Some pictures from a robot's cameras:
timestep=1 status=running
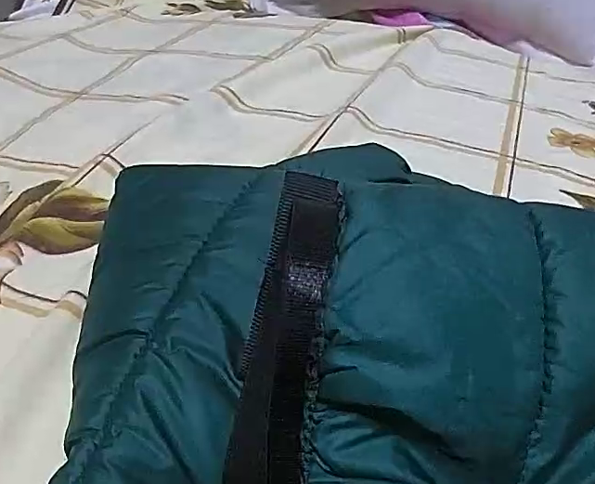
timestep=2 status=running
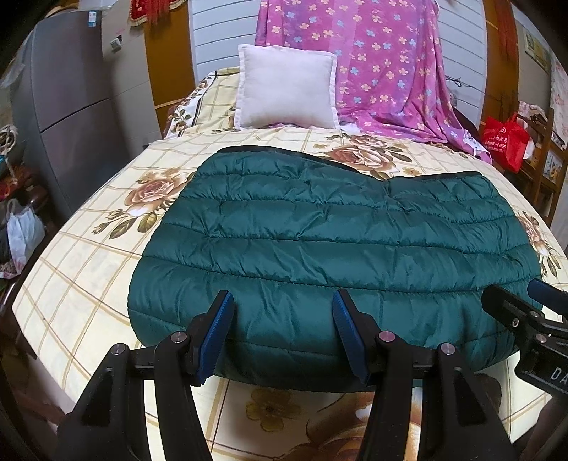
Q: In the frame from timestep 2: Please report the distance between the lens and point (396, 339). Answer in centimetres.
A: About 7 cm from the camera.
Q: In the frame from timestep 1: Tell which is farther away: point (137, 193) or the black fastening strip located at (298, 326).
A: It would be point (137, 193).
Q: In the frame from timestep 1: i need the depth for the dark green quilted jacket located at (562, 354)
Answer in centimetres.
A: The dark green quilted jacket located at (562, 354) sits about 11 cm away.
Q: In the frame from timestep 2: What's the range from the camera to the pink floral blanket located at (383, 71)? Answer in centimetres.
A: Roughly 72 cm.
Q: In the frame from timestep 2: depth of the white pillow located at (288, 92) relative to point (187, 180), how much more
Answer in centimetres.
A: That's about 24 cm.
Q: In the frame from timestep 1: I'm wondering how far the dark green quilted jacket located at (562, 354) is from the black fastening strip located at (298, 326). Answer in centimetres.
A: About 6 cm, straight-line.
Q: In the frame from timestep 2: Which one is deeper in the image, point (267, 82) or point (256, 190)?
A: Probably point (267, 82).
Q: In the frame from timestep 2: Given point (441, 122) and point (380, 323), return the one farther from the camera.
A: Point (441, 122) sits farther back.
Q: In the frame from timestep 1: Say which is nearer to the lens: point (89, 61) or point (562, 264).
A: Point (562, 264) is closer to the camera.
